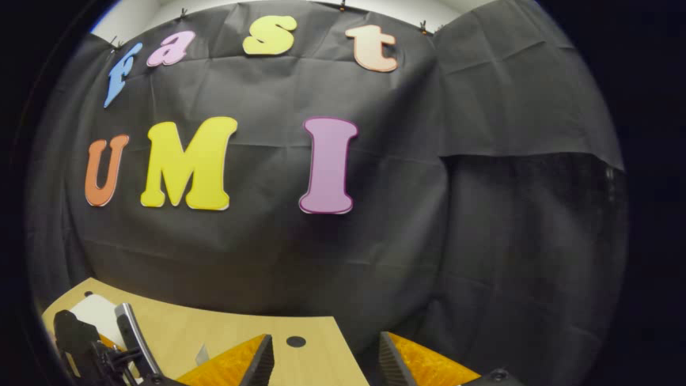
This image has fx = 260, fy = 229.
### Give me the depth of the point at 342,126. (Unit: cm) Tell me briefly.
The depth of the point at 342,126 is 78.9 cm.

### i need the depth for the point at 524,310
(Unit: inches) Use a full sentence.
The point at 524,310 lies at roughly 20.8 in from the camera.

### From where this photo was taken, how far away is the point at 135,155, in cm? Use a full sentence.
The estimated depth of the point at 135,155 from the camera is 65.4 cm.

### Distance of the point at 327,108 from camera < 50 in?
Yes.

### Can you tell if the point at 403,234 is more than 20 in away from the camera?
Yes.

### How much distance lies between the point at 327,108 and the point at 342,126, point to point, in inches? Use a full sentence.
Between the point at 327,108 and the point at 342,126, the distance is 3.2 in.

